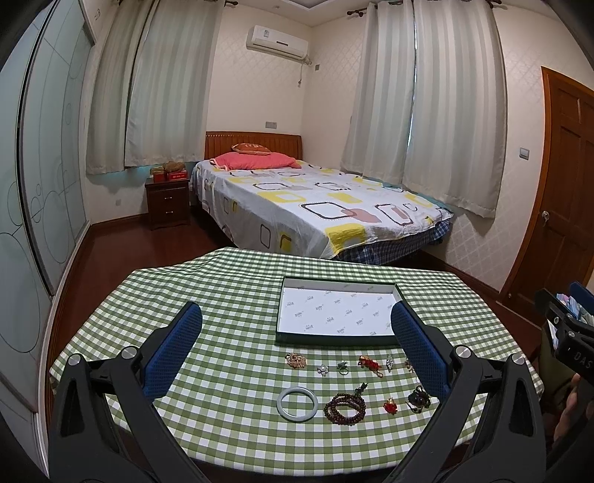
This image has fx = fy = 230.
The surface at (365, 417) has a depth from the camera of 0.29 meters.
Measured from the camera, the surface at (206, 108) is 2.06 meters away.
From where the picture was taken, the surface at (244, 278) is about 0.65 meters away.
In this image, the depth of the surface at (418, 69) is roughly 1.45 meters.
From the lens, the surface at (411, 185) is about 1.87 meters away.
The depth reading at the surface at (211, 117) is 2.27 meters.
